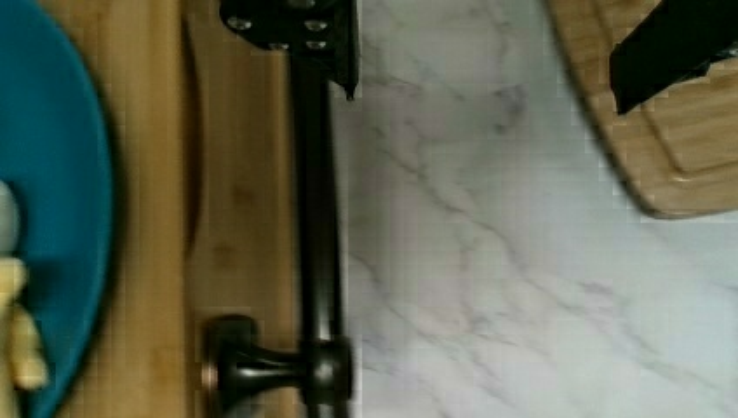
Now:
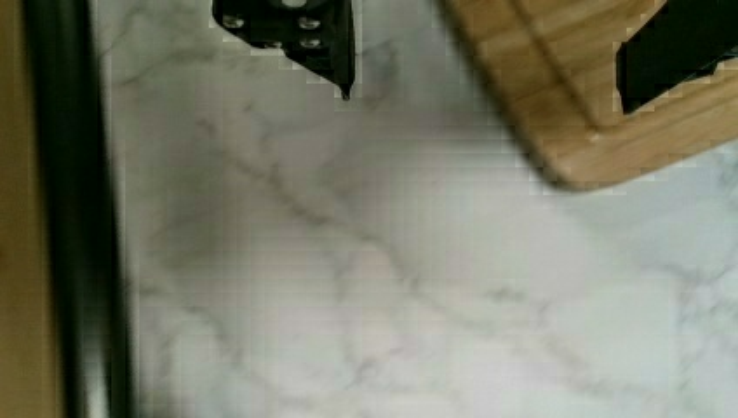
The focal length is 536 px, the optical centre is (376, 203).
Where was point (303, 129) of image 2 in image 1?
[449, 141]
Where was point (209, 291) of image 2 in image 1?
[367, 251]
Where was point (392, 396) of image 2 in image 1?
[494, 348]
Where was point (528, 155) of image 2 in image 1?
[627, 180]
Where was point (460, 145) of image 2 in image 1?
[571, 165]
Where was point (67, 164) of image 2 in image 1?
[311, 148]
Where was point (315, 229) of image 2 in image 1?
[450, 216]
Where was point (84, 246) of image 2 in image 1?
[316, 201]
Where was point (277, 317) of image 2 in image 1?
[414, 277]
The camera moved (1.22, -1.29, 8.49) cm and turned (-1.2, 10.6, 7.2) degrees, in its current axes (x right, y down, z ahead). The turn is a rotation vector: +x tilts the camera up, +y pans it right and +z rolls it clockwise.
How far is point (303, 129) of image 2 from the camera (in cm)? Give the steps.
Match in image 1: (449, 141)
Lens distortion: small
Without the rotation = (449, 141) rotated by (1.2, -10.6, -7.2) degrees = (341, 128)
Parallax in x = 341 − 303 = 38 px
Pixels from centre = 341 − 376 = -35 px
Depth = (focal length × move right − pixels from centre × move ahead) ÷ parallax = (536 × 1.22 − (-35) × 8.49) ÷ 38 = (653.92 − (-297.15)) ÷ 38 = 951.07 ÷ 38 = 25.0 cm
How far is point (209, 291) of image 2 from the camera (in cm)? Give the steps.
Match in image 1: (367, 251)
Lens distortion: small
Without the rotation = (367, 251) rotated by (1.2, -10.6, -7.2) degrees = (272, 248)
Parallax in x = 272 − 209 = 63 px
Pixels from centre = 272 − 376 = -104 px
Depth = (focal length × move right − pixels from centre × move ahead) ÷ parallax = (536 × 1.22 − (-104) × 8.49) ÷ 63 = (653.92 − (-882.96)) ÷ 63 = 1536.88 ÷ 63 = 24.4 cm
